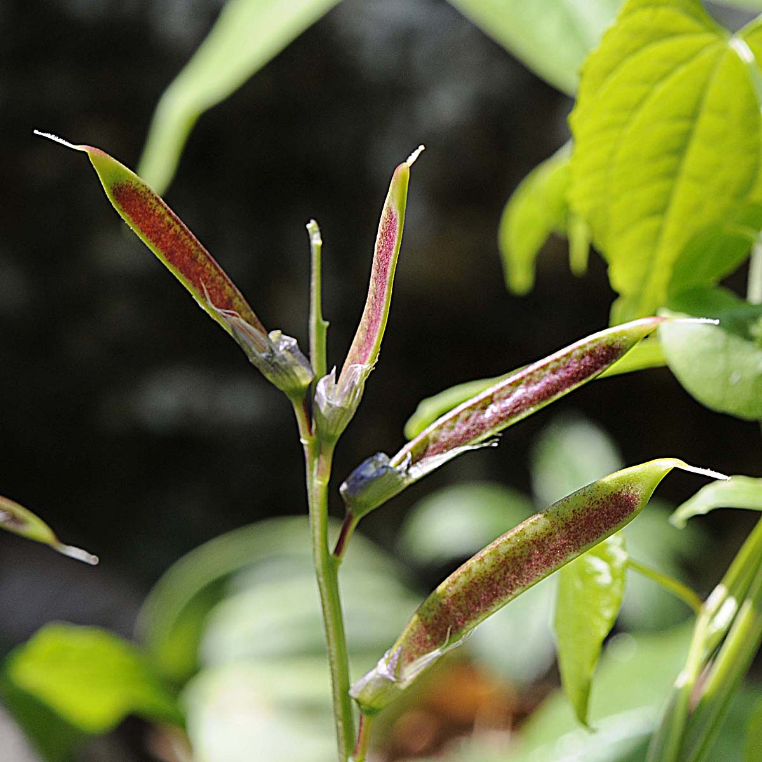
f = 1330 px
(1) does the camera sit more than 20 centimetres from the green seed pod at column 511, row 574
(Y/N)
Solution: N
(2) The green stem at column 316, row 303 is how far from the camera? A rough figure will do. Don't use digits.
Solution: twelve centimetres
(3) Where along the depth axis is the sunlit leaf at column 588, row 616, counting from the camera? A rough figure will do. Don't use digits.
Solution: fourteen centimetres
